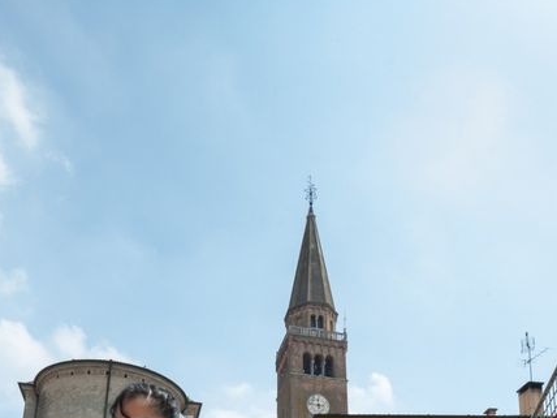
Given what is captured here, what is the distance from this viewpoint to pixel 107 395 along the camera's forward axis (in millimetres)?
37457

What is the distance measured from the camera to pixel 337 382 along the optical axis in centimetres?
6721

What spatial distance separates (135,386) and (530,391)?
1180 inches

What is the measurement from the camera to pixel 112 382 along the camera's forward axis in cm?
3773

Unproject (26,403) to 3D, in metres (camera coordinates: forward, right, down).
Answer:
(39.93, -11.98, 9.24)

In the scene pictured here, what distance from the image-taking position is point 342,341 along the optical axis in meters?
69.5

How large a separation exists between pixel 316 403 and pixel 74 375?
1204 inches

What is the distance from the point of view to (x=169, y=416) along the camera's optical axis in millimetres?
3219

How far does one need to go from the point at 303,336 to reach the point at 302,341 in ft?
1.54

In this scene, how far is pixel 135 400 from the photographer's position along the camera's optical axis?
318 centimetres

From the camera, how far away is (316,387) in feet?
217

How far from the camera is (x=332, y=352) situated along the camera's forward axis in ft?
224

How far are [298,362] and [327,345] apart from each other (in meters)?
2.99

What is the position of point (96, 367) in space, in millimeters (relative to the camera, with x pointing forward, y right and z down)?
(37878, -8146, 7142)

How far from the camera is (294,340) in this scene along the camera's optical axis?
6756 centimetres

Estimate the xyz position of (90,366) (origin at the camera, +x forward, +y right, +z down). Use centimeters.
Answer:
(3786, -844, 708)

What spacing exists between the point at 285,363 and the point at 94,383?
105 feet

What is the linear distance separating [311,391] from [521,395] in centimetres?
3564
